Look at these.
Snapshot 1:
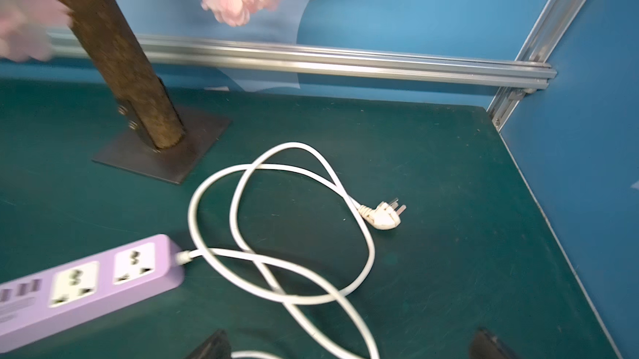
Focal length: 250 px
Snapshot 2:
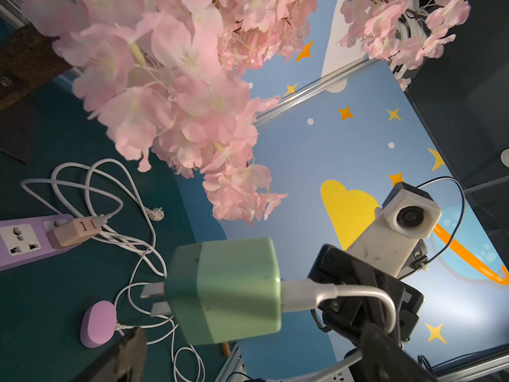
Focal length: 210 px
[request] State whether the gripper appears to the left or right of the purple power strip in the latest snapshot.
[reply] right
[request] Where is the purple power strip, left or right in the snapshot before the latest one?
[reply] left
